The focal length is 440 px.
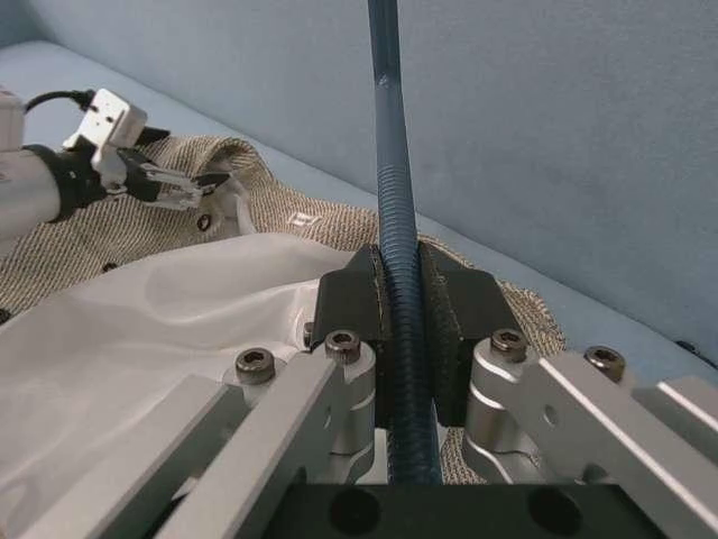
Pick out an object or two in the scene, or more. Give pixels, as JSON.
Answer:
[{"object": "jacket", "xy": [136, 225]}]

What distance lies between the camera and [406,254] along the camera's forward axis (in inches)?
7.17
